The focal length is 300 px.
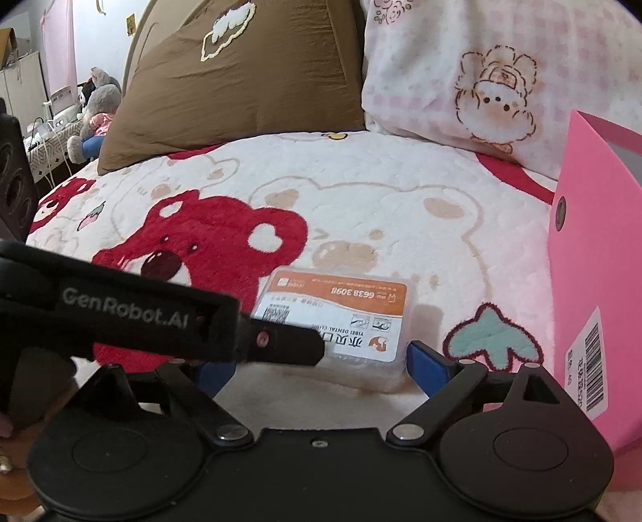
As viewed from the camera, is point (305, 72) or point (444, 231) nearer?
point (444, 231)

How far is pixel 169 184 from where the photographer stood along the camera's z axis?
1.268ft

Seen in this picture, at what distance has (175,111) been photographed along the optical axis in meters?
0.434

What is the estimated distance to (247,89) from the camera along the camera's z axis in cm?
37.6

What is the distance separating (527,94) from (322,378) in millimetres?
339

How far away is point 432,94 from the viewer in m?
0.282

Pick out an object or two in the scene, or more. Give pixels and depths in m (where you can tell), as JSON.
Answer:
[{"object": "smooth pink carton", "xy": [593, 281]}, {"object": "fleecy bear blanket", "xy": [361, 209], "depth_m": 0.257}]

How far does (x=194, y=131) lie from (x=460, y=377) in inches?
20.62

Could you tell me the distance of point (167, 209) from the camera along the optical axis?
13.05 inches

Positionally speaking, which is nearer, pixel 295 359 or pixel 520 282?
pixel 295 359

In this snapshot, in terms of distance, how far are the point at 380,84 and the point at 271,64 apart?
0.532 feet

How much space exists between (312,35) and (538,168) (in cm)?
33.7

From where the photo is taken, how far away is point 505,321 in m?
0.155

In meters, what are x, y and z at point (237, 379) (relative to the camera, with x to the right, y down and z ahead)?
(-0.047, 0.059, 0.163)

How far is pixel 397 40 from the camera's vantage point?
0.902 ft

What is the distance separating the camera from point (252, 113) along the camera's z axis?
39.5 cm

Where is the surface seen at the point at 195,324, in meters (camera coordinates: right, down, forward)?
(-0.032, 0.012, 0.072)

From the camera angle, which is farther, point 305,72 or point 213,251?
point 305,72
